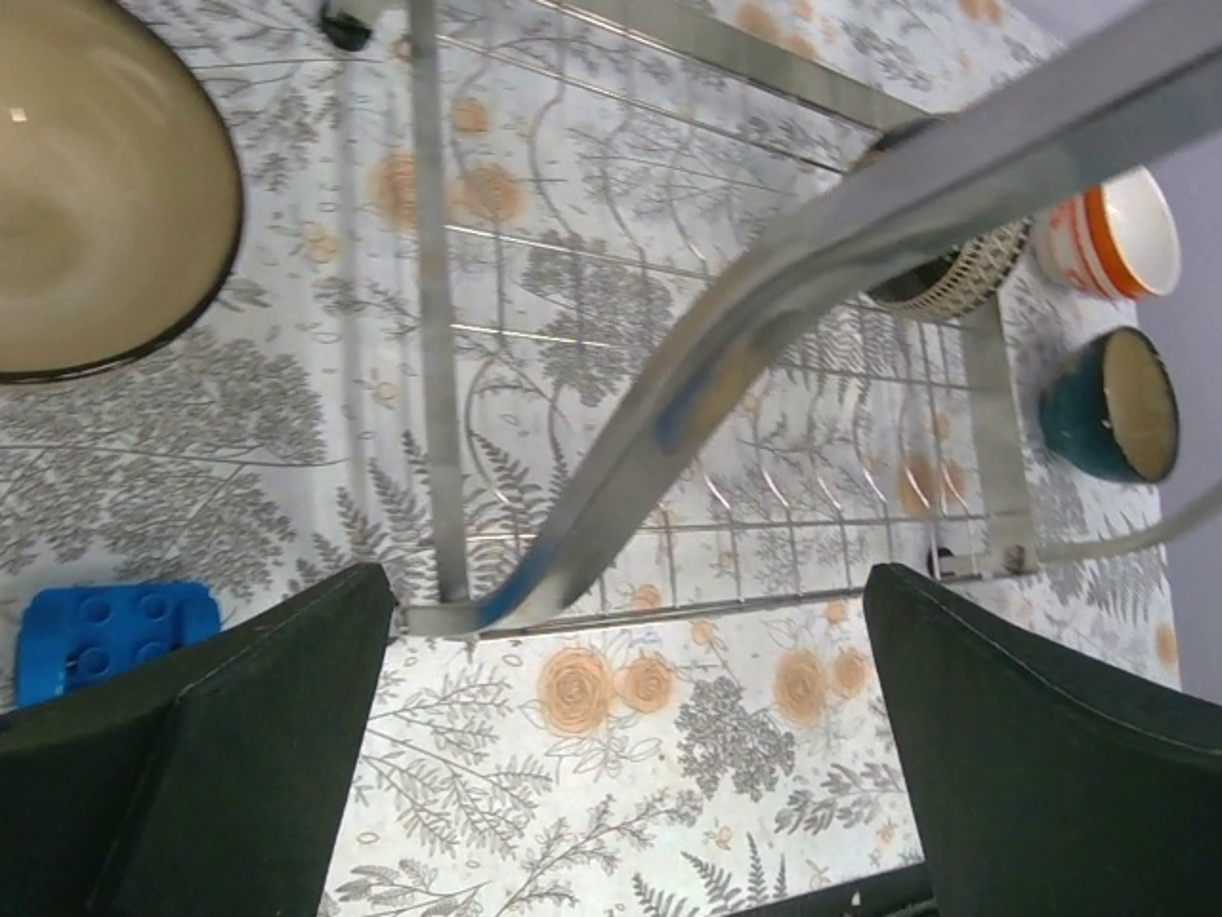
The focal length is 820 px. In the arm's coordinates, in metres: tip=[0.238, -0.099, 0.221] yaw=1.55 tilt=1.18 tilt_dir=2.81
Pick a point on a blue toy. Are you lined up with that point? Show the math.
Blue toy: pixel (96, 629)
Spot straight below the gripper: (317, 605)
Error right in the picture ≈ -0.073 m
Error up in the picture ≈ -0.010 m
Picture right, in the arm's axes = (cos(yaw), sin(yaw)) = (cos(1.55), sin(1.55)) = (0.021, 1.000)
Picture up, in the arm's axes = (-sin(yaw), cos(yaw)) = (-1.000, 0.021)
Move = error right * picture right + error up * picture up = -0.073 * (0.021, 1.000) + (-0.010) * (-1.000, 0.021) = (0.008, -0.073) m
Target = tip + move = (0.238, -0.099) + (0.008, -0.073) = (0.246, -0.172) m
Length of the move = sqrt(0.008^2 + (-0.073)^2) = 0.073 m
Lined up (within 0.02 m)? 0.073 >= 0.02, so no
